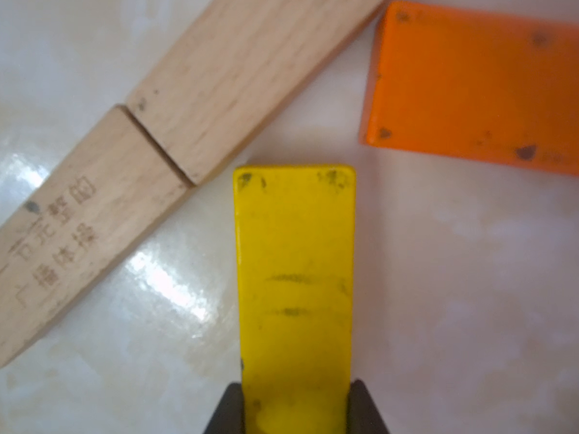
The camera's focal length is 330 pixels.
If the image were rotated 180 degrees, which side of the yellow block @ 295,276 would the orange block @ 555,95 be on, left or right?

Left

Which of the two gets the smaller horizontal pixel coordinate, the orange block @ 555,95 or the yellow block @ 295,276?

The yellow block

